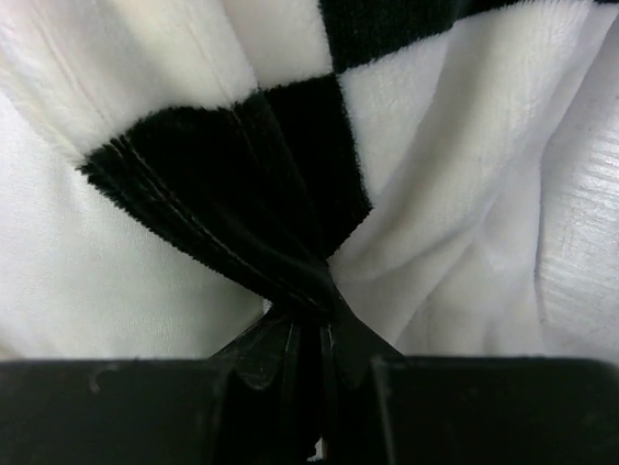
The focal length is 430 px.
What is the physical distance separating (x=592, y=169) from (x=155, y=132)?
0.136m

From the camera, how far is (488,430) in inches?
1.18

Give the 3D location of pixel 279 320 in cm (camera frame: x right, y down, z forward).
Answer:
(-0.7, 2.1, 10.2)

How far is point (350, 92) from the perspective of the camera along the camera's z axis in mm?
119

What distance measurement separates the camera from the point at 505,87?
135 millimetres

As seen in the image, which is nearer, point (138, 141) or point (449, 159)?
point (138, 141)

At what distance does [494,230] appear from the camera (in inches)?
6.41

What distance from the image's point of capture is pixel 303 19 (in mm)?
107

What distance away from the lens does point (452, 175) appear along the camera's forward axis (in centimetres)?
14.3

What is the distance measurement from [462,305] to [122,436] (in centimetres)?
16.1

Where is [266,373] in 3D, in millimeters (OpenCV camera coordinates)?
(-7, 23, 70)

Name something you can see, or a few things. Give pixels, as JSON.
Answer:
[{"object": "pillowcase", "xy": [245, 185]}]

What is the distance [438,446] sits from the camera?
0.029 m

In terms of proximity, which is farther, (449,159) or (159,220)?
(449,159)

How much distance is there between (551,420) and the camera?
1.19 inches

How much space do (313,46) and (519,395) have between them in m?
0.101

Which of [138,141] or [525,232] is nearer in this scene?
[138,141]

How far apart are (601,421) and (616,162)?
0.452ft
